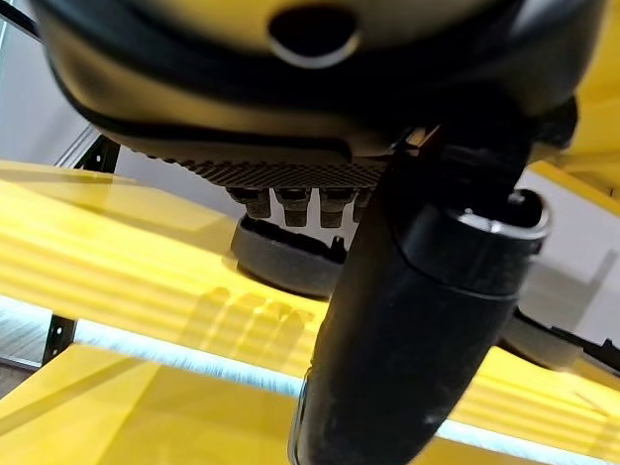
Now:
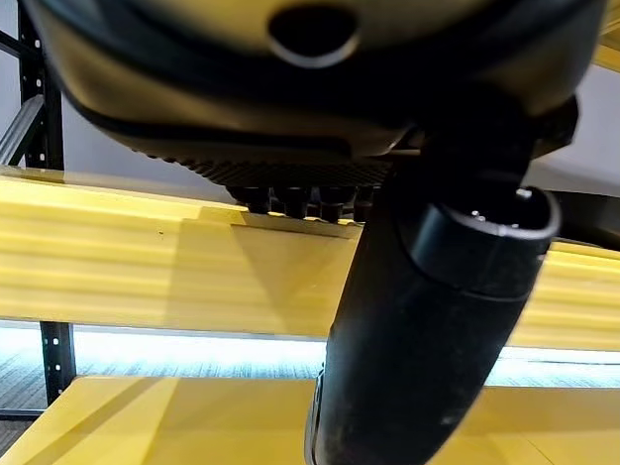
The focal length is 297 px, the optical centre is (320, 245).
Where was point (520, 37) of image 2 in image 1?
on the gripper
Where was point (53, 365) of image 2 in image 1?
[56, 327]
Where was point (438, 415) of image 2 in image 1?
on the gripper
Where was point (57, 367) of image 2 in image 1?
[59, 330]
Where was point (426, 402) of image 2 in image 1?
on the gripper
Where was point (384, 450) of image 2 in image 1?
on the gripper
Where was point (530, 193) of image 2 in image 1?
on the gripper
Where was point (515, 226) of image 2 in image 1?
on the gripper
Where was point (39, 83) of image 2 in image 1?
hidden
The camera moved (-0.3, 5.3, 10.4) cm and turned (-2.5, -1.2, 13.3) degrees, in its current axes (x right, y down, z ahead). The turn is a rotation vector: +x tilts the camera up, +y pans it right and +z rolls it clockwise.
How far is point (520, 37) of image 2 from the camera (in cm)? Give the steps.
In image 1: it moves with the camera, so can't triangulate
Depth: about 4.4 cm
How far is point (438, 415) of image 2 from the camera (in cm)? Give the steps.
In image 1: it moves with the camera, so can't triangulate
Depth: about 7.0 cm
